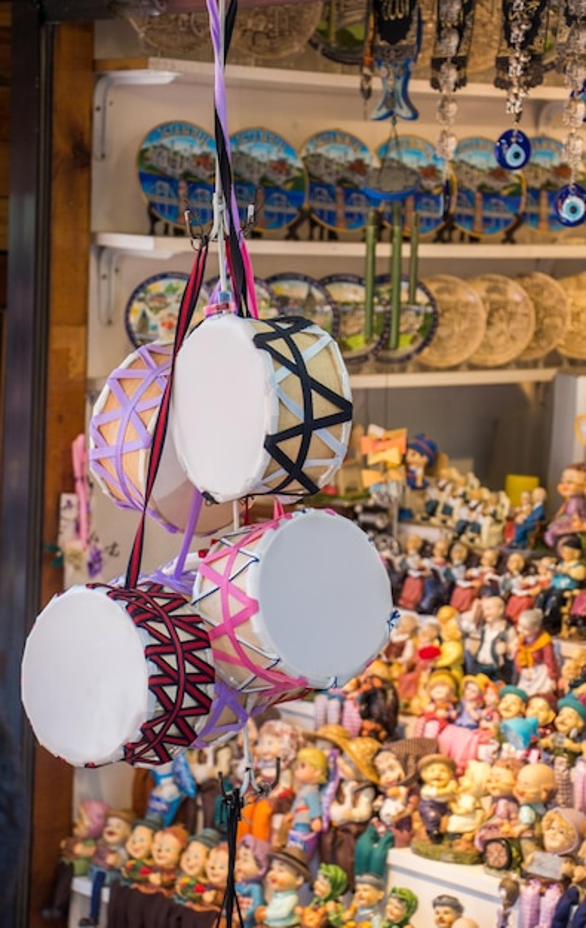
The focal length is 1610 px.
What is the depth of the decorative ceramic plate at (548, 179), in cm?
332.8
